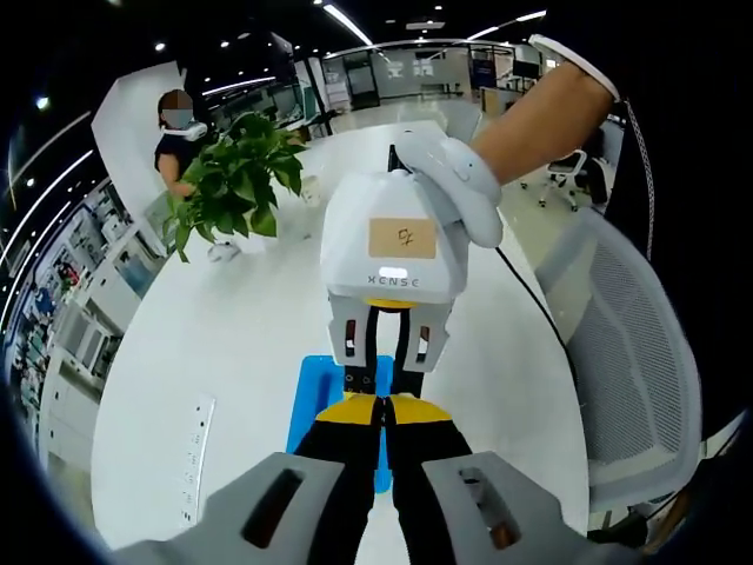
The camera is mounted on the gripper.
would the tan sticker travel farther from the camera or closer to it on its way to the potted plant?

farther

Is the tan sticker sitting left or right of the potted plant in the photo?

right

